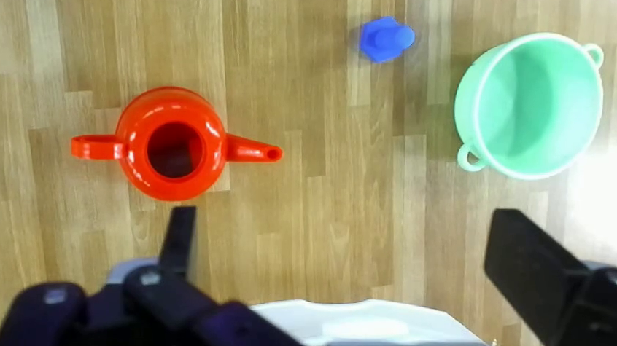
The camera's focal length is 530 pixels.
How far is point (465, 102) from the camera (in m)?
0.585
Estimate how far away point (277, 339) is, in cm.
8.9
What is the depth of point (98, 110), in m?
0.547
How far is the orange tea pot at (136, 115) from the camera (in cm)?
48.8
